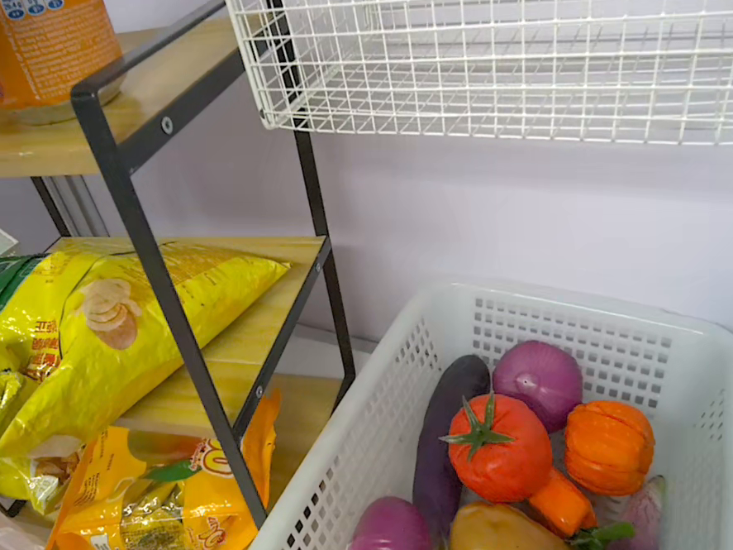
Relative to the tomato seen at x=500, y=450, is the camera's pointing error a leftward one?
Yes
Which side should I shove the tomato seen at x=500, y=450 from, left or right, so it slides out of the frame across the closer side edge?
Left
